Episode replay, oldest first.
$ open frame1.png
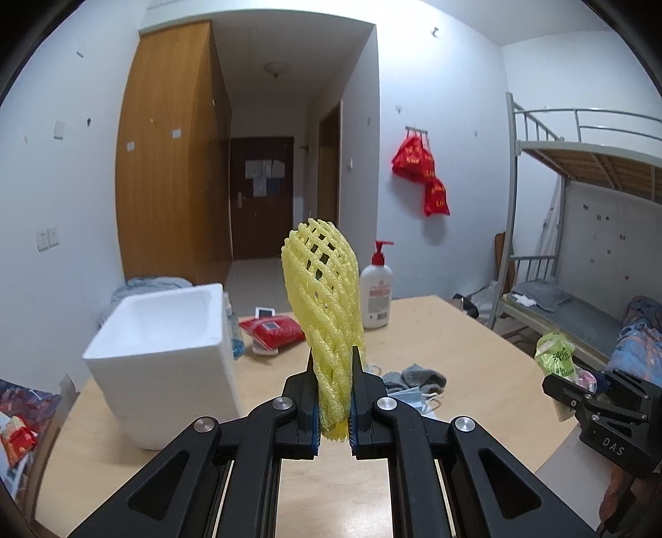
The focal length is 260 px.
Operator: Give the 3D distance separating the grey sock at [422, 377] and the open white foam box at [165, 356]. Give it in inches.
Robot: 13.9 in.
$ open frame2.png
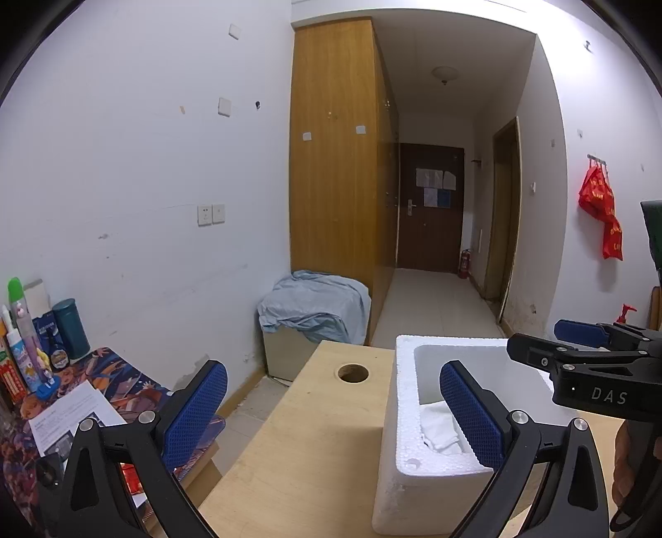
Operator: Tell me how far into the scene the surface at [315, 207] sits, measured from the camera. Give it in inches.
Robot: 63.9 in.
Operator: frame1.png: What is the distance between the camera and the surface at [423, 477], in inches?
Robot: 1.9 in.
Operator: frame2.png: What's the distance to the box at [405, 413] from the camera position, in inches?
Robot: 6.8 in.
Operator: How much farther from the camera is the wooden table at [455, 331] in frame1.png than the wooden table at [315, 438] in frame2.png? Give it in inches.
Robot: 9.6 in.
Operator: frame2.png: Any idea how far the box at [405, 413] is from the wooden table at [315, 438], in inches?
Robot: 8.1 in.
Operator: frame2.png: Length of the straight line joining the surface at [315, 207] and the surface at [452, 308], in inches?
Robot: 73.6 in.
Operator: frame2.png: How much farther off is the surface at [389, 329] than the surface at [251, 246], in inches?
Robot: 33.8 in.
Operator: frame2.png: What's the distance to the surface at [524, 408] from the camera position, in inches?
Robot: 7.7 in.
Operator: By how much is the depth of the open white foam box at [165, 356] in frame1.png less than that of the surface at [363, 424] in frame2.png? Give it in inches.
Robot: 5.6 in.
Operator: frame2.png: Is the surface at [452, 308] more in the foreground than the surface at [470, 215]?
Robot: Yes.
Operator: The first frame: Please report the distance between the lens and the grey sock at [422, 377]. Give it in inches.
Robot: 14.4 in.
